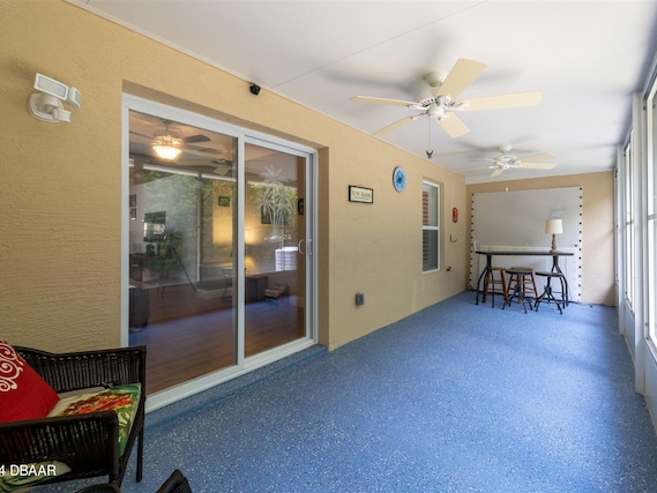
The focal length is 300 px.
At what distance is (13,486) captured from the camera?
1.03 m

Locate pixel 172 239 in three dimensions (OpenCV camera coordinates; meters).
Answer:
(-1.15, -0.05, 2.25)

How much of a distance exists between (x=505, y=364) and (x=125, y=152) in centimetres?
356

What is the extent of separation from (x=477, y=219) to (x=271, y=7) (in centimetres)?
590

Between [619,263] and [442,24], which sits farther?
[619,263]

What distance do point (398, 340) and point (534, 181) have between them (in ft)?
14.8

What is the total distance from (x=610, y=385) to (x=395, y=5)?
3.25 metres

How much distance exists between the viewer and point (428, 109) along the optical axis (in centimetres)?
228

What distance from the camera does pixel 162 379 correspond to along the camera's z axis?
2.26m

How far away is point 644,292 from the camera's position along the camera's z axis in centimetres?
228

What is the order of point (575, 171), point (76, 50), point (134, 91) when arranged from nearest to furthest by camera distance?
1. point (76, 50)
2. point (134, 91)
3. point (575, 171)

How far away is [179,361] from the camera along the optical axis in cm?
243

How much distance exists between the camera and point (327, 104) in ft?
9.33

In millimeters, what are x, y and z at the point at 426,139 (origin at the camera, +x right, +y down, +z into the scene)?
(1252, -1363, 3809)

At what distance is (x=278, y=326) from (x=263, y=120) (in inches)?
76.7

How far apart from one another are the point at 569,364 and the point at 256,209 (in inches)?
131

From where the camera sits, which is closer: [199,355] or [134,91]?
[134,91]

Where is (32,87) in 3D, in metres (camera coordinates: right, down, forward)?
(-1.47, -0.79, 1.52)

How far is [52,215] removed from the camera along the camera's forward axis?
1578mm

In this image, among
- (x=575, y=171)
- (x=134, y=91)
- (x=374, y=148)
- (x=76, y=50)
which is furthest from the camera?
(x=575, y=171)

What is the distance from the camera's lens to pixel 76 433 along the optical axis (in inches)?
41.7

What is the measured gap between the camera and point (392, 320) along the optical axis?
4.14 m

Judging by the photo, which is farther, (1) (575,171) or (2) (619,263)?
(1) (575,171)
